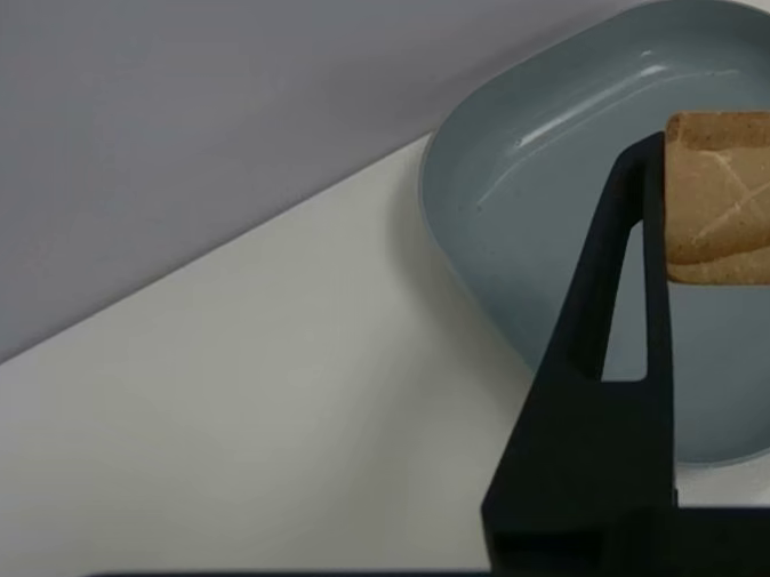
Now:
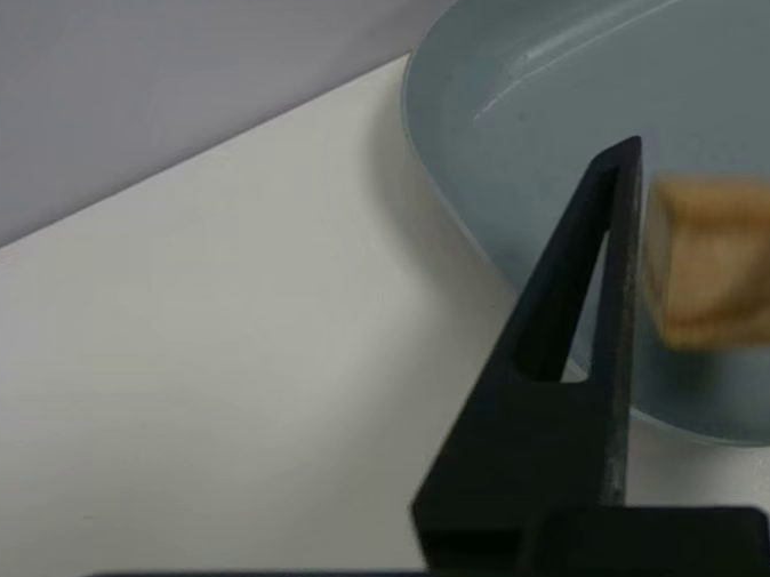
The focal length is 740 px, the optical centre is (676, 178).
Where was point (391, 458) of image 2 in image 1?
[417, 482]
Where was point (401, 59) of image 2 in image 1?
[418, 143]
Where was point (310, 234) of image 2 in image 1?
[345, 299]
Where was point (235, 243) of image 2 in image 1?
[284, 308]
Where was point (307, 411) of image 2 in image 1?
[349, 446]
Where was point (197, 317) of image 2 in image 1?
[256, 370]
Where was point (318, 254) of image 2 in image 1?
[352, 315]
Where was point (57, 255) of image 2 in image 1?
[141, 322]
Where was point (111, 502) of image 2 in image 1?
[198, 522]
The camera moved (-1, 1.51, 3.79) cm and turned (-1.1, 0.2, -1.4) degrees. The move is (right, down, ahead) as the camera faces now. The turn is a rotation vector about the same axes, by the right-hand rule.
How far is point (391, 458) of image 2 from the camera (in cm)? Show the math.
In image 1: (417, 482)
Lens distortion: small
With the camera's turn undone = (417, 482) rotated by (1.1, -0.2, 1.4) degrees = (409, 460)
Disparity in x = 409 − 391 = 18 px
Pixels from centre = 409 − 676 = -267 px
Depth = (focal length × move right − pixels from centre × move ahead) ÷ disparity = (740 × (-1) − (-267) × 3.79) ÷ 18 = (-740 − (-1011.93)) ÷ 18 = 271.93 ÷ 18 = 15.1 cm
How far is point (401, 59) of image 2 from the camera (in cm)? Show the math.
In image 1: (418, 143)
Lens distortion: small
With the camera's turn undone = (418, 143) rotated by (1.1, -0.2, 1.4) degrees = (416, 122)
Disparity in y = 122 − 59 = 63 px
Pixels from centre = 122 − 178 = -56 px
Depth = (focal length × move down − pixels from centre × move ahead) ÷ disparity = (740 × 1.51 − (-56) × 3.79) ÷ 63 = (1117.4 − (-212.24)) ÷ 63 = 1329.64 ÷ 63 = 21.1 cm
